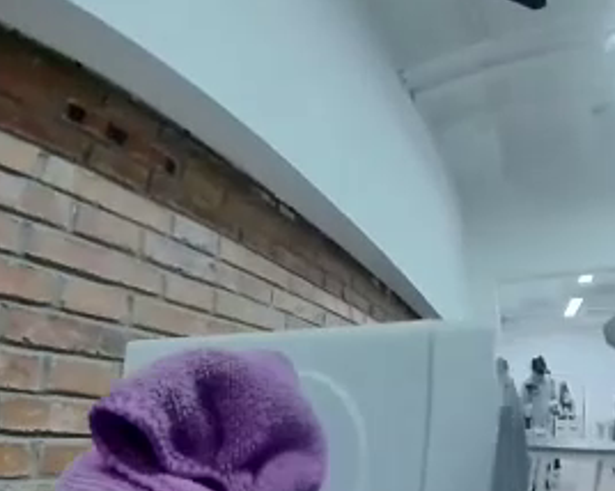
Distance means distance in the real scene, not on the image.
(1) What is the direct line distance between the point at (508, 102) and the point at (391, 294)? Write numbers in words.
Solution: one hundred ninety-two centimetres
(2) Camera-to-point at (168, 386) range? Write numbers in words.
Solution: eight centimetres
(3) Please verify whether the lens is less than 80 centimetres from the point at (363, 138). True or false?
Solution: false
